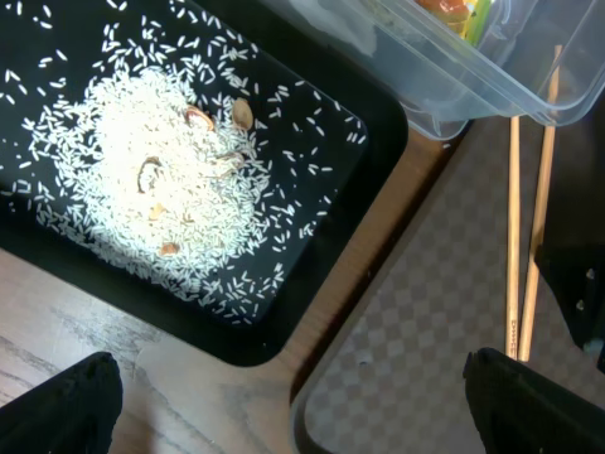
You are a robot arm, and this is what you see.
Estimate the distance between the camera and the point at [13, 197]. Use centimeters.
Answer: About 23.9 cm.
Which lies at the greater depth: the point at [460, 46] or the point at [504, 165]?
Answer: The point at [504, 165].
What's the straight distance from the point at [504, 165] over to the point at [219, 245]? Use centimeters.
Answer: About 21.6 cm.
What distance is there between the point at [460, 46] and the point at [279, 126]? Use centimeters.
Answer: About 12.3 cm.
